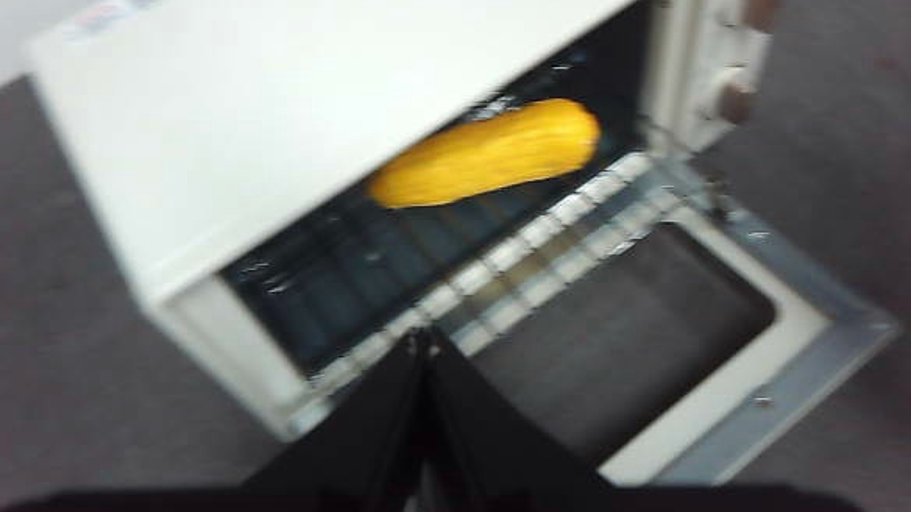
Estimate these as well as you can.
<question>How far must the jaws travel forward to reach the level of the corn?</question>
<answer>26 centimeters ahead.</answer>
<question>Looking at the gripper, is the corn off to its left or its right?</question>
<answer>right</answer>
